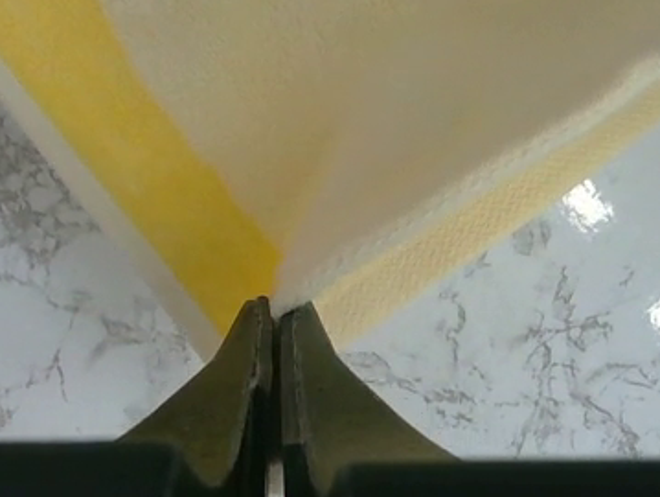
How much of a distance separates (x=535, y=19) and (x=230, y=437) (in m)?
0.145

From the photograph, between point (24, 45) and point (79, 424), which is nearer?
point (24, 45)

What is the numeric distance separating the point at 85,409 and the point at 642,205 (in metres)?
0.185

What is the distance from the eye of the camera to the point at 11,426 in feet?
0.716

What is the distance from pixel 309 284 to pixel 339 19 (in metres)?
0.083

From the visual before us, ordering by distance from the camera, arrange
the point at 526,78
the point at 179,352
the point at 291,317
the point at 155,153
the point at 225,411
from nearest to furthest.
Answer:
the point at 225,411
the point at 291,317
the point at 526,78
the point at 155,153
the point at 179,352

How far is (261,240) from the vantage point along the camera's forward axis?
0.201 meters

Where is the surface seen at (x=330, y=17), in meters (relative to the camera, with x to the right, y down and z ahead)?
(0.000, -0.060, 0.186)

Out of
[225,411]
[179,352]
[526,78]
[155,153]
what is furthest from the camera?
[179,352]

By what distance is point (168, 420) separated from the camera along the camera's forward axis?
0.277 ft

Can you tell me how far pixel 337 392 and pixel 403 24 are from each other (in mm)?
123

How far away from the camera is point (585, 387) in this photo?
248 millimetres

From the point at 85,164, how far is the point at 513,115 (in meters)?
0.110

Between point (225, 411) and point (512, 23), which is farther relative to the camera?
point (512, 23)

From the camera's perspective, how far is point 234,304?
0.206 metres

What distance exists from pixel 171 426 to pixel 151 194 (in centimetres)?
12.0

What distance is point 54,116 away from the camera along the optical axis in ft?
0.604

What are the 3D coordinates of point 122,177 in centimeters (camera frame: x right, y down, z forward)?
(-5.6, -1.9, 19.1)

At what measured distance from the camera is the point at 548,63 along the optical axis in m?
0.171

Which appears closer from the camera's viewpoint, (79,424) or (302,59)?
(302,59)

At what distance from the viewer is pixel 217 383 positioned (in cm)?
9.8

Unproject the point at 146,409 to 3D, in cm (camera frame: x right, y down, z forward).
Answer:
(-5.8, 5.0, 22.4)

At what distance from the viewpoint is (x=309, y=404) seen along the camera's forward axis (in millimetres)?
91
